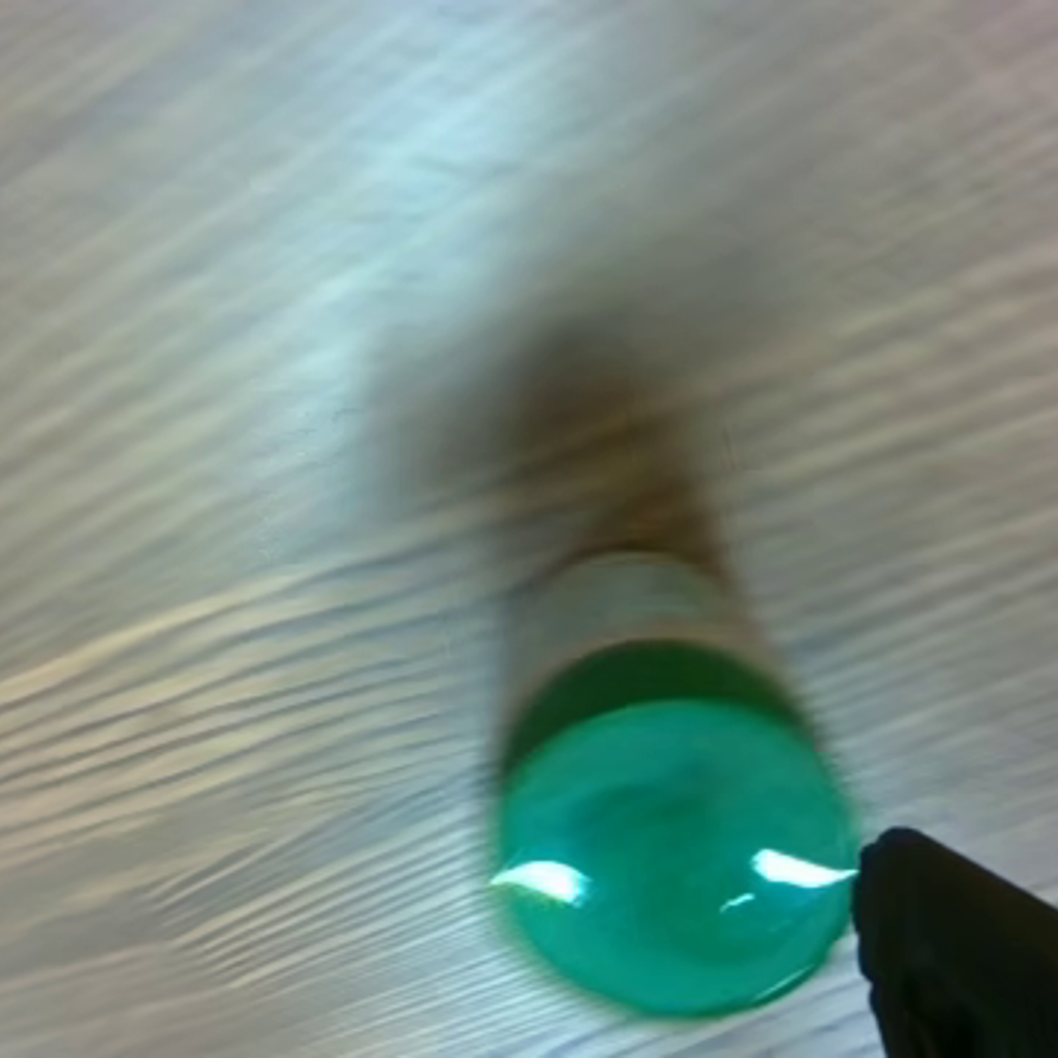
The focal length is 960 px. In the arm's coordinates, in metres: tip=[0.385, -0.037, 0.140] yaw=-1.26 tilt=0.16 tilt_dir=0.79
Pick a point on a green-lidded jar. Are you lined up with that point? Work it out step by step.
Green-lidded jar: at (677, 827)
Where the gripper would land: (476, 498)
Gap right in the image ≈ 0.035 m
Gap up in the image ≈ -0.029 m
Image right, in the arm's axes = (cos(yaw), sin(yaw)) = (cos(-1.26), sin(-1.26)) = (0.306, -0.952)
Image up, in the arm's axes = (-sin(yaw), cos(yaw)) = (0.952, 0.306)
Move = gap right × image right + gap up × image up = 0.035 × (0.306, -0.952) + (-0.029) × (0.952, 0.306) = (-0.017, -0.042) m
Goal = tip + move = (0.385, -0.037) + (-0.017, -0.042) = (0.368, -0.079) m
Distance to move = √((-0.017)² + (-0.042)²) = 0.045 m
Lined up (within 0.02 m)? 0.045 ≥ 0.02, so no
